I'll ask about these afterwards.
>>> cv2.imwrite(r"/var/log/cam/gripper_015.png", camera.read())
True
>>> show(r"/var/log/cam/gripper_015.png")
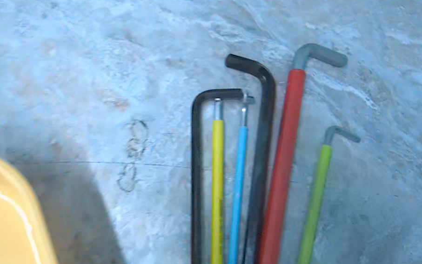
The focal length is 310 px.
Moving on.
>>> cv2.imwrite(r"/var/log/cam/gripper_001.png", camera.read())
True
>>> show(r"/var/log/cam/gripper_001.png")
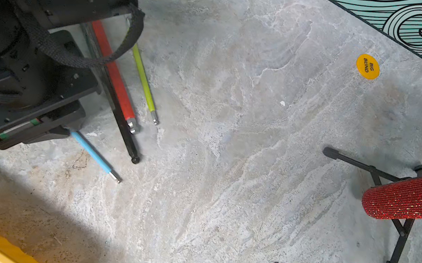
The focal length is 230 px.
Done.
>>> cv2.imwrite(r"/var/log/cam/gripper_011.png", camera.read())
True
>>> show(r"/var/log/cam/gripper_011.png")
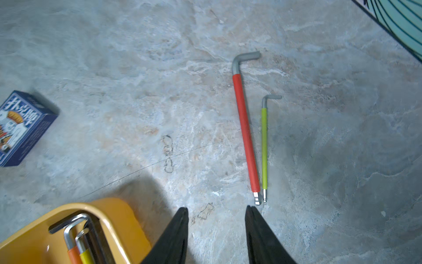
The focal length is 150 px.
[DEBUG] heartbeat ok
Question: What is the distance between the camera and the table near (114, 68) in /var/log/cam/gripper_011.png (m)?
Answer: 0.248m

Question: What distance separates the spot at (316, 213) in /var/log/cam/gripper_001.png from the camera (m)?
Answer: 0.331m

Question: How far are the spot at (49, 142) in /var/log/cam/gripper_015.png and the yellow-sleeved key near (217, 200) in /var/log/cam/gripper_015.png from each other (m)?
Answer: 0.139m

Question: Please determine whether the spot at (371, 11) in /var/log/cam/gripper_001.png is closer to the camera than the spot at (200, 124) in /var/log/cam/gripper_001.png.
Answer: No

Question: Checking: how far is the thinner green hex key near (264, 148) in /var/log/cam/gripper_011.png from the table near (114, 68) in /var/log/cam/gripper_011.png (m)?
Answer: 0.278m

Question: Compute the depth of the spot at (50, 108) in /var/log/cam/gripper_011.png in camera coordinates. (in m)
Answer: 0.237m

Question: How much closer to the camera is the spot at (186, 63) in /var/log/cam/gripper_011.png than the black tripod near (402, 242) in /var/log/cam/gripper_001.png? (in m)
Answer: 0.070m

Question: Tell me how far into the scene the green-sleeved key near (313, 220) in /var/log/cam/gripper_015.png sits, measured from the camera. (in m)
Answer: 0.285m

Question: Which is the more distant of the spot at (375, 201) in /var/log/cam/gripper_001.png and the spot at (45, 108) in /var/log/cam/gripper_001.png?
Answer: The spot at (375, 201) in /var/log/cam/gripper_001.png

